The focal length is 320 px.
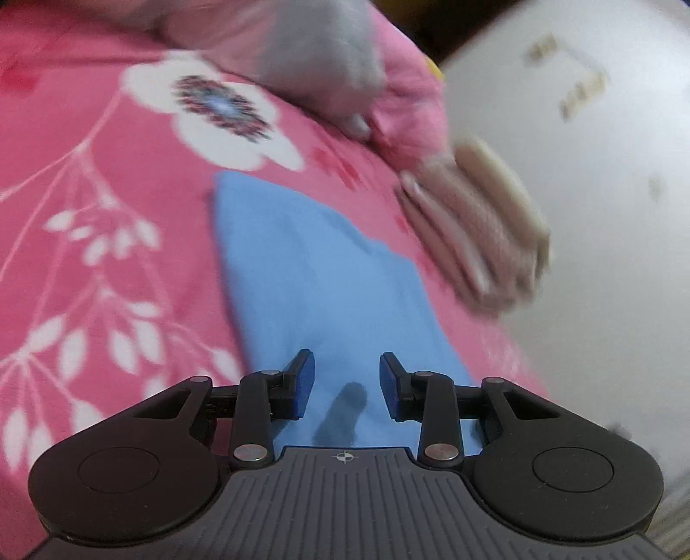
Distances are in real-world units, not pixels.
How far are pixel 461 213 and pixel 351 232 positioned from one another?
300 mm

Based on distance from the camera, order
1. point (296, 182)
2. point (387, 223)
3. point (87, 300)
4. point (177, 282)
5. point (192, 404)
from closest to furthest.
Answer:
point (192, 404) → point (87, 300) → point (177, 282) → point (296, 182) → point (387, 223)

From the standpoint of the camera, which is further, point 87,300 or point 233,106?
point 233,106

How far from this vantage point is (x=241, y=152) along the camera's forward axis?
0.28 m

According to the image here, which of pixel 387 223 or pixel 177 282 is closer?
pixel 177 282

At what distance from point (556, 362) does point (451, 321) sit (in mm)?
1096

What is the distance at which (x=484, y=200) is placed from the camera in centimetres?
48.4

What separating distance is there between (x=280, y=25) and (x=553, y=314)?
4.515ft

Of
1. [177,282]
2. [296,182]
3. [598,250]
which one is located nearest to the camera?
[177,282]

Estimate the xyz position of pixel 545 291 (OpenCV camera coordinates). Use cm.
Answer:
(86.1, 3.6, 120.8)

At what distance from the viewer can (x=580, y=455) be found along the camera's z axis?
0.156 ft

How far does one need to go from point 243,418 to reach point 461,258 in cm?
47.9

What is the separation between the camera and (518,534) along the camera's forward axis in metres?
0.04

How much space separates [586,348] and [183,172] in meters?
1.45

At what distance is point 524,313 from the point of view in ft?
4.13

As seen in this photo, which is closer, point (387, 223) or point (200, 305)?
point (200, 305)

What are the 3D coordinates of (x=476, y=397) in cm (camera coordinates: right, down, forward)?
(4.1, 3.6, 9.1)

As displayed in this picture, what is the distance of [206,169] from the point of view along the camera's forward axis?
0.724 feet

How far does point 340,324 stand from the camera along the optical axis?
0.20 m

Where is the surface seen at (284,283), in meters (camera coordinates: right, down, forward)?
(-0.037, 0.000, 0.190)

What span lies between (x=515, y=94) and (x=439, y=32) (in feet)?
3.11

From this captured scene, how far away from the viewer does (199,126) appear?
25.0cm

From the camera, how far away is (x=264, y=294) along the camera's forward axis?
17.3 cm
